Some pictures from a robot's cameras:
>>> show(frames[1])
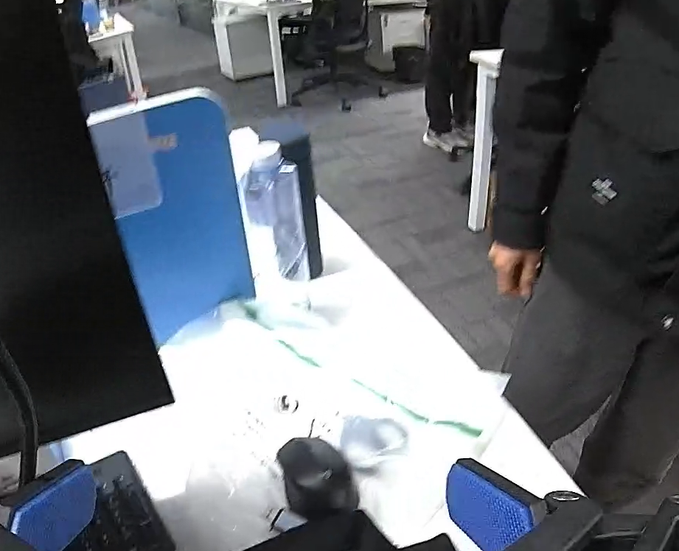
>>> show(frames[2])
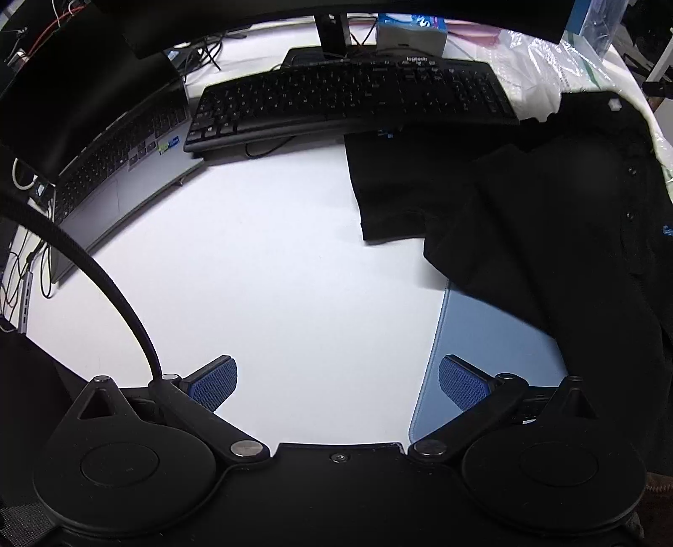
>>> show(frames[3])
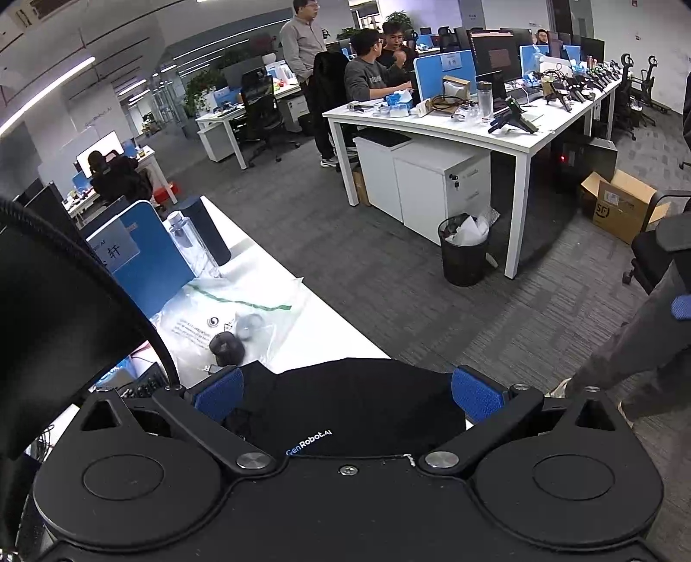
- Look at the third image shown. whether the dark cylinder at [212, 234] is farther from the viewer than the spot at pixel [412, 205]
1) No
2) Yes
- 1)
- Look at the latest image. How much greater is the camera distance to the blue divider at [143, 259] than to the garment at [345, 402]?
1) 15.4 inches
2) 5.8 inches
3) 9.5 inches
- 2)
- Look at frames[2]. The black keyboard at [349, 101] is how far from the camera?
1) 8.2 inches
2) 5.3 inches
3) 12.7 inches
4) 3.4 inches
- 3)
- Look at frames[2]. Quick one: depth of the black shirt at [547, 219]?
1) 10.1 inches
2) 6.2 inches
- 1)
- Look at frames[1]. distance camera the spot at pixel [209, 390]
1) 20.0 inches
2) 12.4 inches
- 1)
